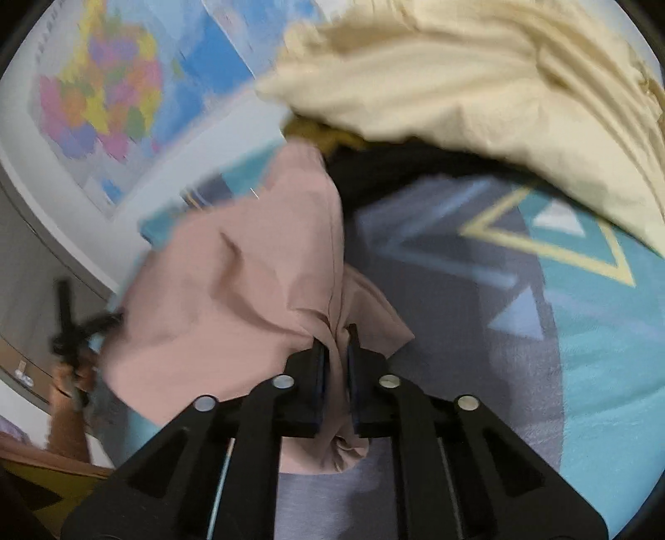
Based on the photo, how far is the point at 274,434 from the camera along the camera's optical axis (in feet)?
0.18

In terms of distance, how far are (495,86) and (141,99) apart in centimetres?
53.9

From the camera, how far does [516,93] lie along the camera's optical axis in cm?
9.4

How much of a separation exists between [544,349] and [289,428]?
122 millimetres

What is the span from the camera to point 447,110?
0.406 feet

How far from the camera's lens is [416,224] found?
187 millimetres

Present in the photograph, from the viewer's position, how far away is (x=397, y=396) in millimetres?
69

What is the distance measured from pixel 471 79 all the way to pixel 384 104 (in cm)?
6.3

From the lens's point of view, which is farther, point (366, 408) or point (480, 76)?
point (480, 76)

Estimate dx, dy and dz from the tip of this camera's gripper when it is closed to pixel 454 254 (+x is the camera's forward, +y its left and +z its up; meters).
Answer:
(0.027, -0.080, 0.047)

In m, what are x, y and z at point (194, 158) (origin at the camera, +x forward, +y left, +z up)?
(0.411, 0.262, 0.214)

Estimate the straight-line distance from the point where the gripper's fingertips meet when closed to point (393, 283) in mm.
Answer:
60

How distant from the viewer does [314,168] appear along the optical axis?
18.5cm

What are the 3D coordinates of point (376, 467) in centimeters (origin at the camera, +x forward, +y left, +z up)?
(9.7, -2.2, -9.6)

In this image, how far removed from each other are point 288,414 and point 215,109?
43.5cm

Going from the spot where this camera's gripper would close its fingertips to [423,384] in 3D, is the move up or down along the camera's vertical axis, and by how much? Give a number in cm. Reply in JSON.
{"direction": "down", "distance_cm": 2.2}

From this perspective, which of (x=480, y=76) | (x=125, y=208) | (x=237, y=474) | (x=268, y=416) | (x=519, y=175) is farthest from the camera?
(x=125, y=208)

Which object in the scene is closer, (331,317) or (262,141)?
(331,317)

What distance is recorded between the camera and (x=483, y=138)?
0.12 m

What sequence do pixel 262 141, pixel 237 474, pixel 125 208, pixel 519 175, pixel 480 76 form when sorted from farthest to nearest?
pixel 125 208 > pixel 262 141 > pixel 519 175 > pixel 480 76 > pixel 237 474

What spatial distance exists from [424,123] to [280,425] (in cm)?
17.2

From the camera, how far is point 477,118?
0.11 meters

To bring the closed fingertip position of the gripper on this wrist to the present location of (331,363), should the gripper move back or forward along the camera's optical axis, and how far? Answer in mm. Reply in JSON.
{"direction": "back", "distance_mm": 30}

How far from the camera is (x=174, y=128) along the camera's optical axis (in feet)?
1.17

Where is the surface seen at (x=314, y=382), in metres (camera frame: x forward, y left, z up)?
(0.080, 0.005, -0.038)

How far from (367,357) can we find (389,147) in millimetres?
157

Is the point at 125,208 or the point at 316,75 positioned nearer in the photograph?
the point at 316,75
